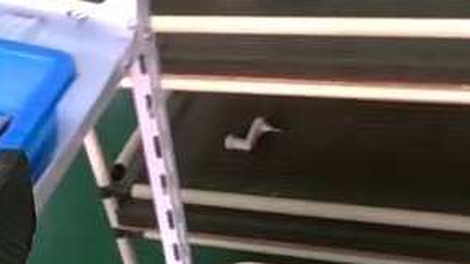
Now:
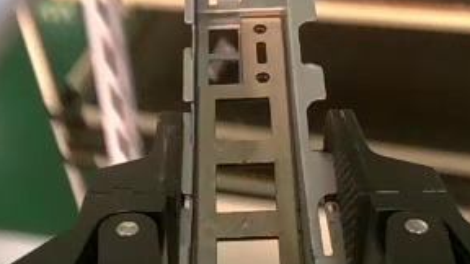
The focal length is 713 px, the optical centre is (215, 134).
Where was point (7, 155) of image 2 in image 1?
[63, 228]
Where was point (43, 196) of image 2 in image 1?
out of view
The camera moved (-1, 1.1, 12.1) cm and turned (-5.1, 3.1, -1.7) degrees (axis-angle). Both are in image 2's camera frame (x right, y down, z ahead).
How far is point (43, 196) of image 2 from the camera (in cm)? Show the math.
Same point in image 1: out of view, so can't triangulate
Depth ≈ 172.2 cm
